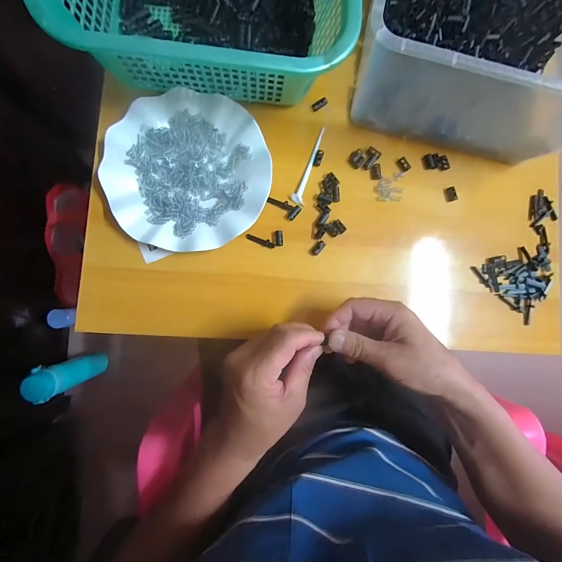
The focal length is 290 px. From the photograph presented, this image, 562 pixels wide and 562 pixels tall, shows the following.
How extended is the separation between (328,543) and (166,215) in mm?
346

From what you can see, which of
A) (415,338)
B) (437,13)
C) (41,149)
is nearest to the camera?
(415,338)

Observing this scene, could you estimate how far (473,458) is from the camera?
11.35 inches

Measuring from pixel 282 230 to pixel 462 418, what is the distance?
265 millimetres

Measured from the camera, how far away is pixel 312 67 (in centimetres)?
27.3

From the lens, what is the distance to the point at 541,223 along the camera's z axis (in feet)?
1.26

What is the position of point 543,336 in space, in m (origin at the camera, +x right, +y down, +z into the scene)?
(0.341, 0.071, 0.377)

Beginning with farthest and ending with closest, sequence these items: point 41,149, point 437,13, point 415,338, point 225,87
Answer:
point 41,149 > point 437,13 > point 225,87 > point 415,338

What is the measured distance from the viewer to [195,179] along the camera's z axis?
0.34 m

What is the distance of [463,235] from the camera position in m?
0.38

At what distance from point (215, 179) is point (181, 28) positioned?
188 millimetres

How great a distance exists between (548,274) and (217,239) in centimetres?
42.5

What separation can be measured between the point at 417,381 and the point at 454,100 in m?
0.35

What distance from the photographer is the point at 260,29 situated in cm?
34.9

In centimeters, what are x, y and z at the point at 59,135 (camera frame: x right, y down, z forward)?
(-54.0, -35.6, 70.8)

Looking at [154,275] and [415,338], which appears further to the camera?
[154,275]

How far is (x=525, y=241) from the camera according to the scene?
1.254 ft

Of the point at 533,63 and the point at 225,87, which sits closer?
the point at 225,87

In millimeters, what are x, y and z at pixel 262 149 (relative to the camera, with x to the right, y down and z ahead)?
(-21, -154, 342)

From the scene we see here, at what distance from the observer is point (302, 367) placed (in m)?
0.27

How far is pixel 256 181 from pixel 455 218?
0.855 feet

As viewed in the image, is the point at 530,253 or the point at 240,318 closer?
the point at 240,318

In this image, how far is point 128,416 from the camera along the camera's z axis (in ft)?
2.63
